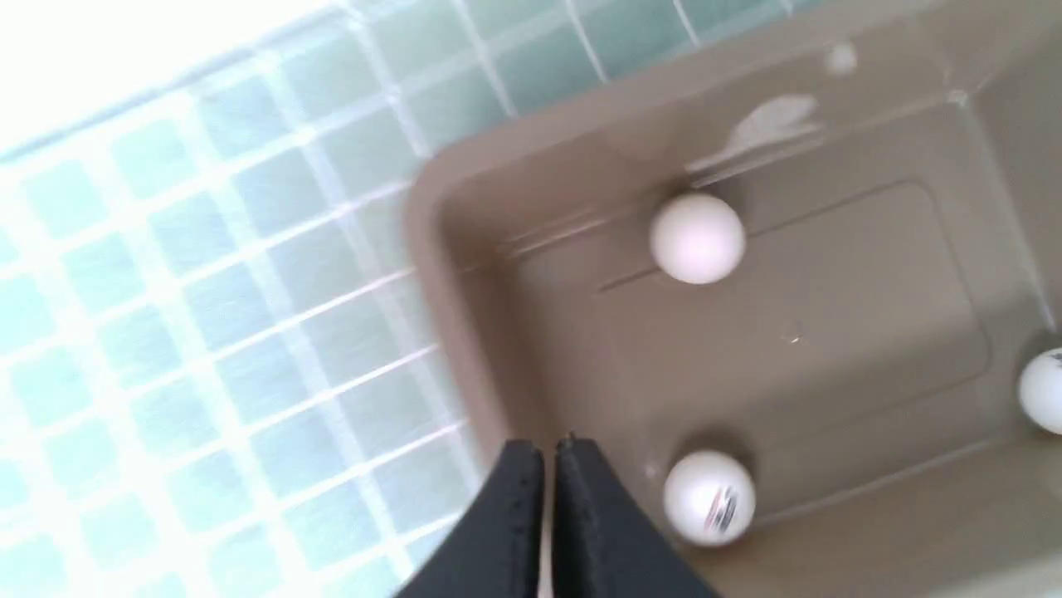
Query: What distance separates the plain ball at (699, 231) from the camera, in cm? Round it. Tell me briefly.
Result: Measured from the camera, the plain ball at (699, 231) is 33 cm away.
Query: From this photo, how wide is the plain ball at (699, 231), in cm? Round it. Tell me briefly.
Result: Measured across, the plain ball at (699, 231) comes to 4 cm.
